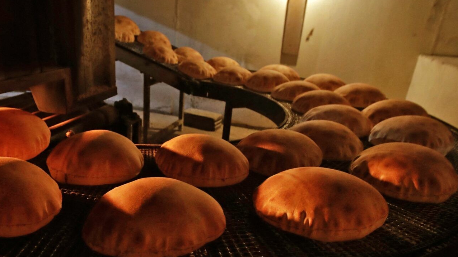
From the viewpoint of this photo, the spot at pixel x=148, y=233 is 53 cm away.
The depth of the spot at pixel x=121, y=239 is 53 cm.
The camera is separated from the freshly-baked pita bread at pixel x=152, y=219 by 54 cm.
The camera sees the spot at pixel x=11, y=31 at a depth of 79 cm.
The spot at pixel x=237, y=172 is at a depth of 72 cm.
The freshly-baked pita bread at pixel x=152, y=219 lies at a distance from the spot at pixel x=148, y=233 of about 2 cm.
